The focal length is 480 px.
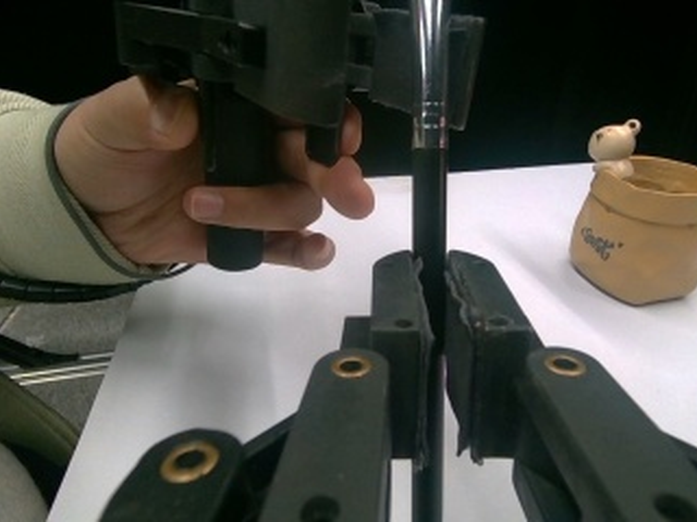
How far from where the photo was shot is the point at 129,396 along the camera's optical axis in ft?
0.75

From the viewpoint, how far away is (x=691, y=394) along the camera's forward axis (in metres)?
0.22

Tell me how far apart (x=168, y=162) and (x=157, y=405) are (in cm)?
11.0

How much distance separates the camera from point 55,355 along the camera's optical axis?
124.9 centimetres

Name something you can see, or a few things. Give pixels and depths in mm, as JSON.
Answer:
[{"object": "brush handle", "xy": [430, 205], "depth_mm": 86}]

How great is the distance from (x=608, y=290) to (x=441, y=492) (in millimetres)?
253

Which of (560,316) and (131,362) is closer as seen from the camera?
(131,362)

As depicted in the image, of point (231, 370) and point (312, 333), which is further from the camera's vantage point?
point (312, 333)

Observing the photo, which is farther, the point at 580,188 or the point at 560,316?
the point at 580,188

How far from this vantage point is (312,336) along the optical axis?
0.27 m

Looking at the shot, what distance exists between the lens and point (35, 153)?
206 mm

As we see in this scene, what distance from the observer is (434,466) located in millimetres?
92

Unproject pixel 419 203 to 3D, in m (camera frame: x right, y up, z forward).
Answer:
(0.013, 0.011, 0.087)

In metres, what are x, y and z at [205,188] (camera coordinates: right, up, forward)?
(-0.055, 0.028, 0.188)

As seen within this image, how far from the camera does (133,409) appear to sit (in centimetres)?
22.2

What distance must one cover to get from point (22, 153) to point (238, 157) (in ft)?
0.30

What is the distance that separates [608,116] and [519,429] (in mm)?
1244

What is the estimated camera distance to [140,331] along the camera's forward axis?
0.894 feet
